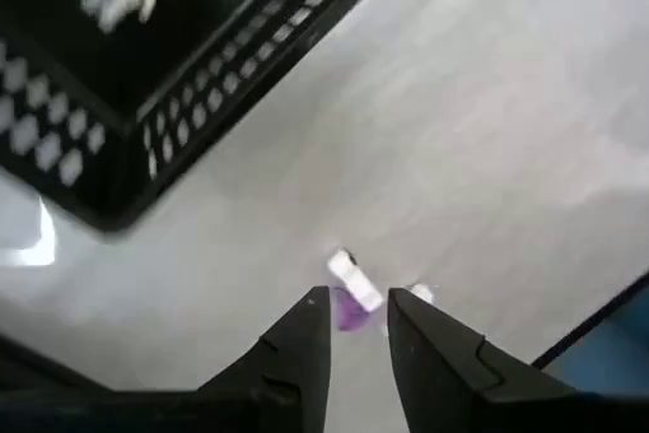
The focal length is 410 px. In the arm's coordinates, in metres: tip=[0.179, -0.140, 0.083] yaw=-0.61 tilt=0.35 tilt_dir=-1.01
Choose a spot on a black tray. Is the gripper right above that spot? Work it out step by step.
Black tray: at (92, 108)
Going straight down, the gripper lands at: (281, 186)
Error right in the picture ≈ -0.067 m
Error up in the picture ≈ 0.041 m
Picture right, in the arm's axes = (cos(yaw), sin(yaw)) = (cos(-0.61), sin(-0.61)) = (0.820, -0.573)
Picture up, in the arm's axes = (-sin(yaw), cos(yaw)) = (0.573, 0.820)
Move = error right × picture right + error up × picture up = -0.067 × (0.820, -0.573) + 0.041 × (0.573, 0.820) = (-0.031, 0.072) m
Target = tip + move = (0.179, -0.140) + (-0.031, 0.072) = (0.148, -0.068) m
Length of the move = √((-0.031)² + 0.072²) = 0.078 m
Lined up (within 0.02 m)? 0.078 ≥ 0.02, so no
